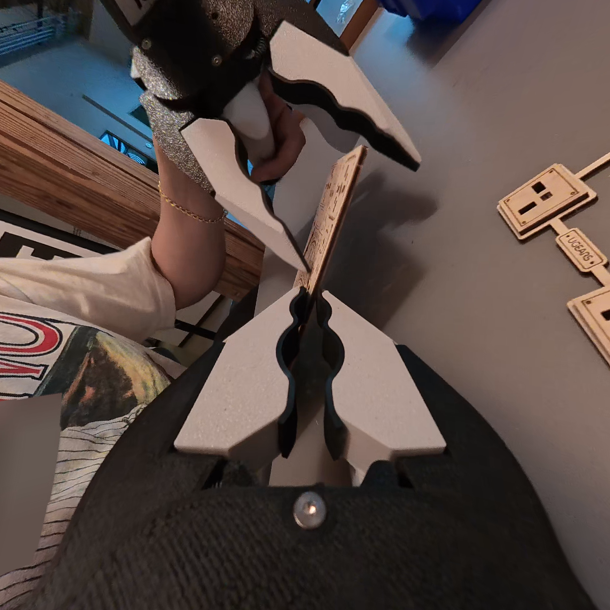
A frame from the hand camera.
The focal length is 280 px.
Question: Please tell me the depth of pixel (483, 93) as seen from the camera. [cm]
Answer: 17.6cm

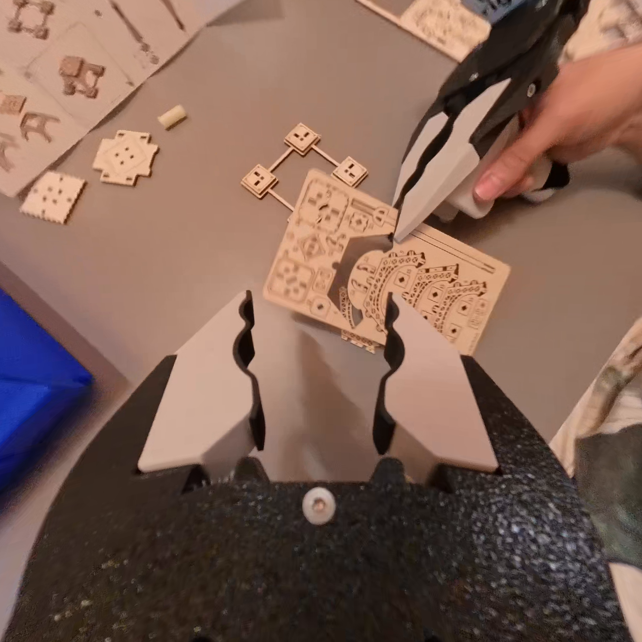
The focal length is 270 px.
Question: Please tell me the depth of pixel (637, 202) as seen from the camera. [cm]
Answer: 23.5cm

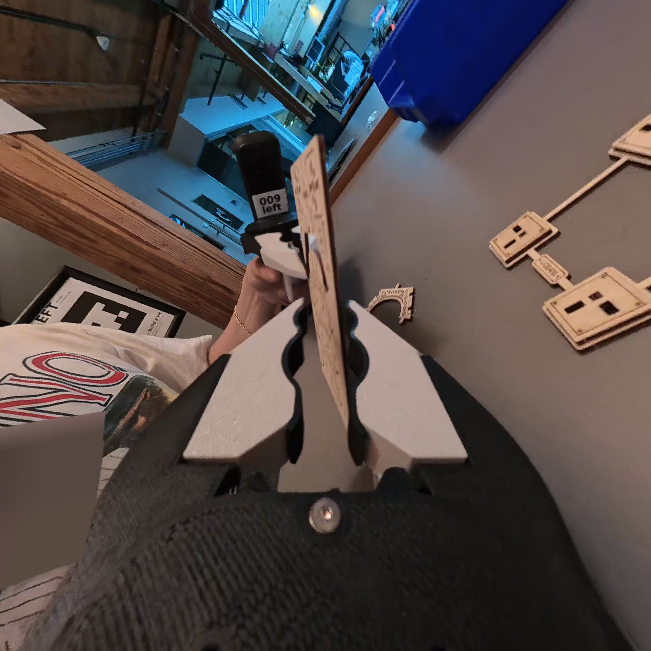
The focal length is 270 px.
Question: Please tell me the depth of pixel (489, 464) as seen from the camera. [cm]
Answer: 6.2cm

